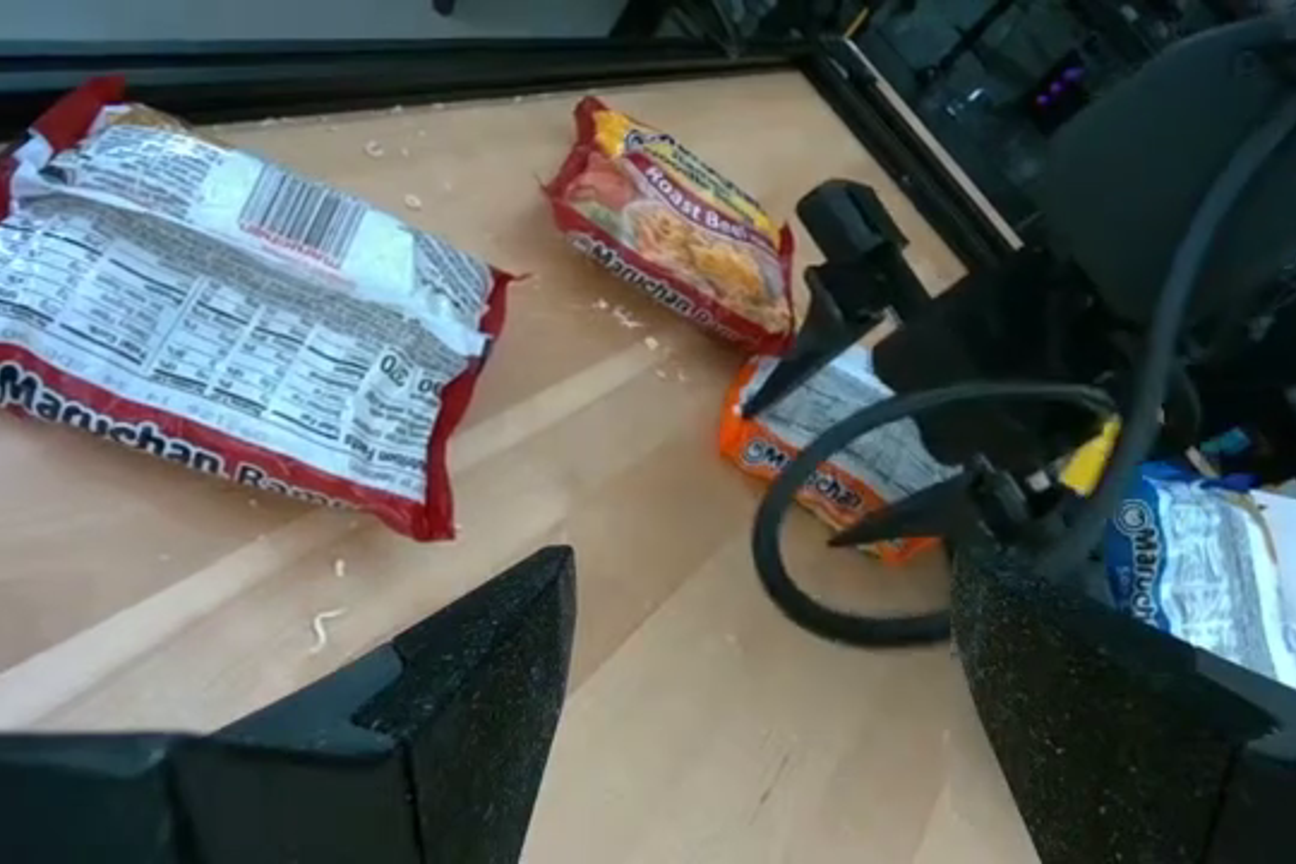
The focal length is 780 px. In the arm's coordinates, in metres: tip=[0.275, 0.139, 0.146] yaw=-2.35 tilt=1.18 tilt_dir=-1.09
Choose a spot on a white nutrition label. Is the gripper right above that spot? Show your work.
White nutrition label: pixel (162, 313)
Spot straight below the gripper: (381, 826)
Gap right in the picture ≈ -0.101 m
Gap up in the picture ≈ 0.105 m
Picture right, in the arm's axes = (cos(yaw), sin(yaw)) = (cos(-2.35), sin(-2.35)) = (-0.703, -0.711)
Picture up, in the arm's axes = (-sin(yaw), cos(yaw)) = (0.711, -0.703)
Move = gap right × picture right + gap up × picture up = -0.101 × (-0.703, -0.711) + 0.105 × (0.711, -0.703) = (0.146, -0.002) m
Target = tip + move = (0.275, 0.139) + (0.146, -0.002) = (0.421, 0.137) m
Length of the move = √(0.146² + (-0.002)²) = 0.146 m
Lined up (within 0.02 m)? 0.146 ≥ 0.02, so no
